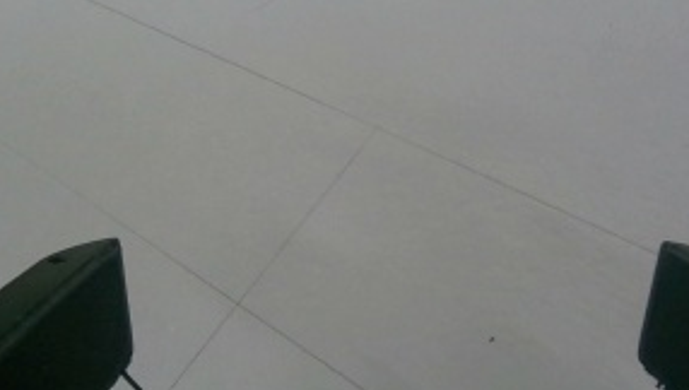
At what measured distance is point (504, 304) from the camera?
0.583 ft

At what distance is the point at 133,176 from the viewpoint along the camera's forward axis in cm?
22.8

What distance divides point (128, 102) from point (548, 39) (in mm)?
195

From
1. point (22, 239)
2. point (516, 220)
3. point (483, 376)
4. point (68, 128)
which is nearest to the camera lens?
point (483, 376)

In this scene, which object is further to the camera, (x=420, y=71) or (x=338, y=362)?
(x=420, y=71)

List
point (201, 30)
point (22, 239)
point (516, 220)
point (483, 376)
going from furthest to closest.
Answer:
1. point (201, 30)
2. point (22, 239)
3. point (516, 220)
4. point (483, 376)

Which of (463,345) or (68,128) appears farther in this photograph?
(68,128)

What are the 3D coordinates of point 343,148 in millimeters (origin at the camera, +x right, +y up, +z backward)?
(-1, 19, -221)

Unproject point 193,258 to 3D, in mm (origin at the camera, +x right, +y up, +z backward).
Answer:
(-59, -25, -203)

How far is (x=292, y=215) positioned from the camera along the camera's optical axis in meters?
0.207

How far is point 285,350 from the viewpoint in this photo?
17.9cm

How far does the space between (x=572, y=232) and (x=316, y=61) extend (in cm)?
13.6

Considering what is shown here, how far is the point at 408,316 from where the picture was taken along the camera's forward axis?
180 mm

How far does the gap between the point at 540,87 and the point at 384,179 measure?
78mm

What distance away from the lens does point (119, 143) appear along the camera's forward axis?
0.783 ft

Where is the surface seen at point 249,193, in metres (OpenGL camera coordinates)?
(-0.039, 0.000, -0.215)

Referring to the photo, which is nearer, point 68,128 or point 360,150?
point 360,150

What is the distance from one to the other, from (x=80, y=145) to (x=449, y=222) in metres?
0.170

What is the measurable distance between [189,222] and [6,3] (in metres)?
0.205

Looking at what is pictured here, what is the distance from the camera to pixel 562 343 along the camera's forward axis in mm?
169

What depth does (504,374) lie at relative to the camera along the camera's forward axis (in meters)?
0.166

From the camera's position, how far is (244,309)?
189 mm

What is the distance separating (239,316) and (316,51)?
13.2 cm
